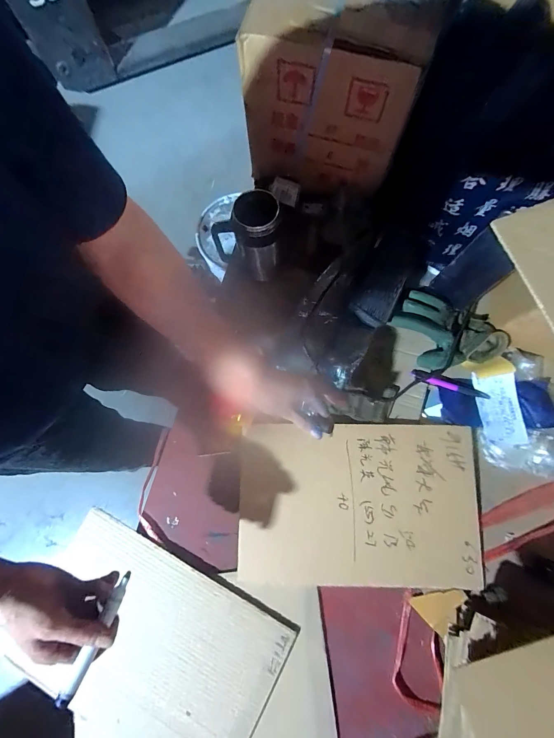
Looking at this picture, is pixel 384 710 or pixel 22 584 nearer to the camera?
pixel 22 584

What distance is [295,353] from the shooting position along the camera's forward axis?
577mm

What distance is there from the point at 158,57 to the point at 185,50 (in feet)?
0.504

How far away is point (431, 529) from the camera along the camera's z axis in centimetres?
52.1

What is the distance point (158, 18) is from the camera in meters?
1.907

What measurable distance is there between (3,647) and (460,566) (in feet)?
5.312

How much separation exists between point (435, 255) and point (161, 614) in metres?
0.745

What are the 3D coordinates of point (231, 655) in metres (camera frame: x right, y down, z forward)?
(-0.068, 0.433, 0.497)

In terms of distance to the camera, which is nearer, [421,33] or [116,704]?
[421,33]

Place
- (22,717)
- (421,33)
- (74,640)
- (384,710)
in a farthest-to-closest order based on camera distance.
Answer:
(22,717) > (384,710) > (421,33) > (74,640)

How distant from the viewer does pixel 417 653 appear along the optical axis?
0.488 meters

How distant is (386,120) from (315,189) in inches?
6.99

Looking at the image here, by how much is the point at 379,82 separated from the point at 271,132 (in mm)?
197

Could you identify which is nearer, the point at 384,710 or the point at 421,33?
the point at 421,33

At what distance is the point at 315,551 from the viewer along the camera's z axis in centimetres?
52.9

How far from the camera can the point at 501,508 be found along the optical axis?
532 mm

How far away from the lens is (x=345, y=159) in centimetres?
57.7

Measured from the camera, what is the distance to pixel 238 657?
49.5 centimetres

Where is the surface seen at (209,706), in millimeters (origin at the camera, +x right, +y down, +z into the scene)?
(-98, 494, 481)

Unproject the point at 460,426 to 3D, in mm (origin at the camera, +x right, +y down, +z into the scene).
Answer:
(305, 97, 549)

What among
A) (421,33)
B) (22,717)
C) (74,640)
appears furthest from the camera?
(22,717)

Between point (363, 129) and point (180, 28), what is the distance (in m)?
2.007

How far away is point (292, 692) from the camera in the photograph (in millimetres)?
483
